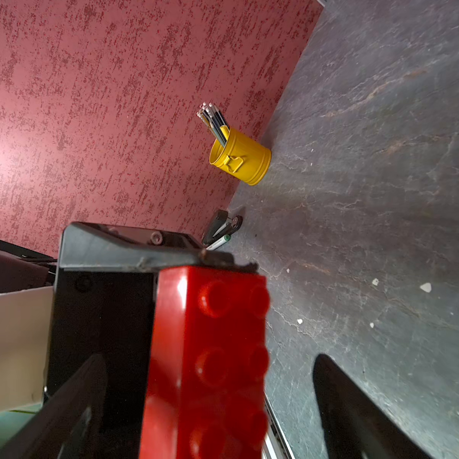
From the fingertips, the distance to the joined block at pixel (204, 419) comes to 1.2 in.
